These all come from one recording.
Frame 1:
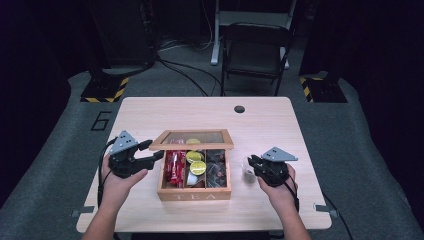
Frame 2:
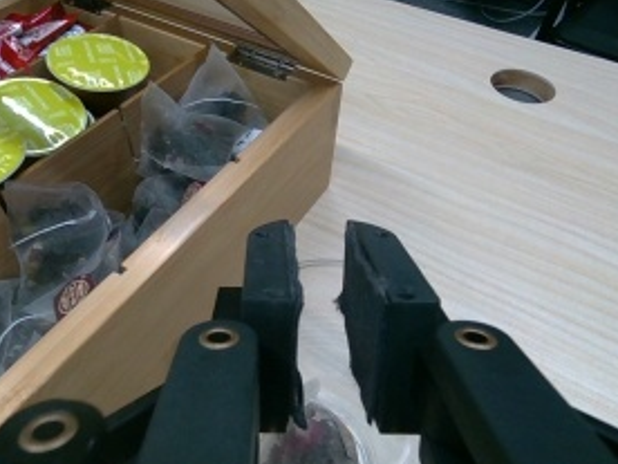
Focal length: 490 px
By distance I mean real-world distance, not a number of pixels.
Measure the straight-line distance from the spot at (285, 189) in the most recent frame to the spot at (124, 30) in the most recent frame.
around 15.1 centimeters
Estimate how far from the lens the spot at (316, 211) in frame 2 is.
around 29.6 centimeters
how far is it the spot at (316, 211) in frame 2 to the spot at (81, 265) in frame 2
around 14.3 centimeters
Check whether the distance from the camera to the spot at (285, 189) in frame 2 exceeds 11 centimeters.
yes
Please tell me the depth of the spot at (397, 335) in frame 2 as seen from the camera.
around 7.8 centimeters
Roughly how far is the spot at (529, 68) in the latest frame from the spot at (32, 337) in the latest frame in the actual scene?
around 42.4 centimeters
